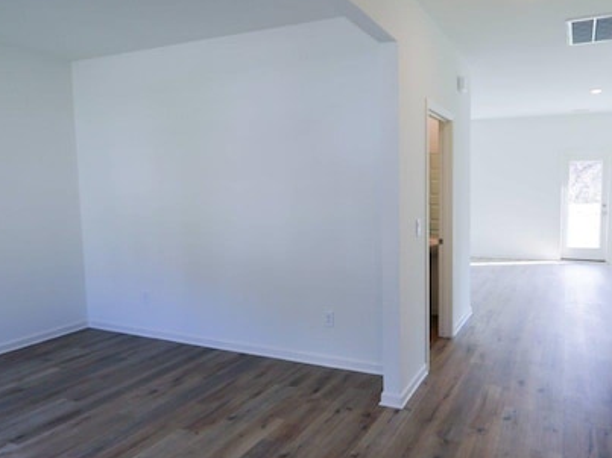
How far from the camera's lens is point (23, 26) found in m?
4.02

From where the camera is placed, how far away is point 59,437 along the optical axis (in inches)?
118

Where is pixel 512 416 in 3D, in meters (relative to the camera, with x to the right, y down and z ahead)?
(1.29, 1.17, 2.81)

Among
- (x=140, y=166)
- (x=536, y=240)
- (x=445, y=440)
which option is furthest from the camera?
(x=536, y=240)

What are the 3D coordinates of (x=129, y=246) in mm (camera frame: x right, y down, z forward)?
(-1674, 172, 4890)

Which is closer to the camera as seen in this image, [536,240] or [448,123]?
[448,123]

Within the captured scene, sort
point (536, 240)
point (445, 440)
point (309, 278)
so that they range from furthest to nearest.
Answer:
point (536, 240)
point (309, 278)
point (445, 440)

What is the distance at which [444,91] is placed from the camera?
3.83 metres

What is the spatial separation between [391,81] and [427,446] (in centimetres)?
216

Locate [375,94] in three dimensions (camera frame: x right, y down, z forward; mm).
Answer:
(517, -975, 3425)

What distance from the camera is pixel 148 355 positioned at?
170 inches

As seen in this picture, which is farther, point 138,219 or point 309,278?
point 138,219

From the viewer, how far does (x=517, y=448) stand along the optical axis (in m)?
2.45

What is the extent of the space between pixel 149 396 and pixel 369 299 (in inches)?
66.7

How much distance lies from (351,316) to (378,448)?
1230mm

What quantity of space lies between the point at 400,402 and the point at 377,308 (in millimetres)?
752

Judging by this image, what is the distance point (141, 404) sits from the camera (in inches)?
133

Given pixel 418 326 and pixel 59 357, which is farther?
pixel 59 357

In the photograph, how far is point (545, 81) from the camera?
17.4 feet

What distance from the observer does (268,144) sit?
395cm

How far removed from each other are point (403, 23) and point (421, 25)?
1.26ft

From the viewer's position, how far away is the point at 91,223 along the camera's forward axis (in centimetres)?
517

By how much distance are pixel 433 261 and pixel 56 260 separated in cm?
378
